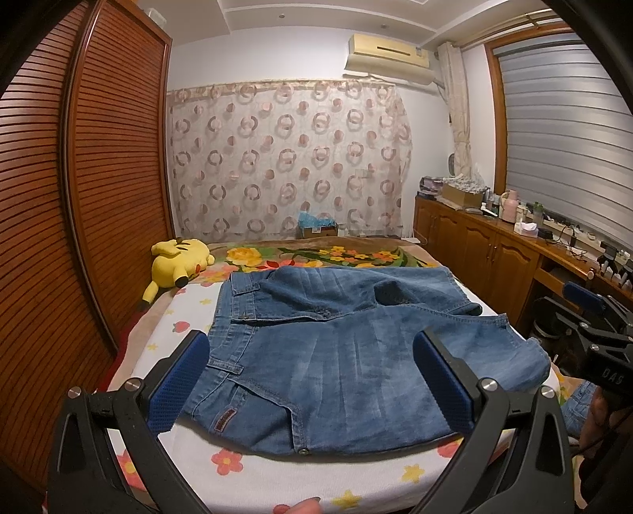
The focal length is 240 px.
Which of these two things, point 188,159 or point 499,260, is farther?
point 188,159

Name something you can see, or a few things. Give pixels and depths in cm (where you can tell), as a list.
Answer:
- slatted wooden wardrobe (59, 237)
- yellow plush toy (178, 261): 95.3 cm
- floral blanket (317, 253): 143.3 cm
- white flowered sheet (245, 475)

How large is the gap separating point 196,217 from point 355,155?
1.57m

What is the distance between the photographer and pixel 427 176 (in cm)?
207.0

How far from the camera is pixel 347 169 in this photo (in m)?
2.10

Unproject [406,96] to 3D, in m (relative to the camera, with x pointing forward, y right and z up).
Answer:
(1.847, 0.942, 1.645)

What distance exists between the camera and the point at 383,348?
0.32m

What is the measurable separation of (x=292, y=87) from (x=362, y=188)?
3.754 ft

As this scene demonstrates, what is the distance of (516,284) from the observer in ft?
3.55

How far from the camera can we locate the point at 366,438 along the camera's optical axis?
7.76 inches

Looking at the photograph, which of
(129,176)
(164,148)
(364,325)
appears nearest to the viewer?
(364,325)

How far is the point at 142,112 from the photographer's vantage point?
30.80 inches

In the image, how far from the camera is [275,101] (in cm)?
179.9

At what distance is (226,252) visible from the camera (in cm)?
139.8

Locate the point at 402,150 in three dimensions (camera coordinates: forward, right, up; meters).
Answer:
(2.047, 0.880, 1.099)

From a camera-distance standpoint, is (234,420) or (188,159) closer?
(234,420)

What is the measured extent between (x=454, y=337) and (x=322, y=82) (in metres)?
2.27

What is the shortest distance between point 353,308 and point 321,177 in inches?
75.11
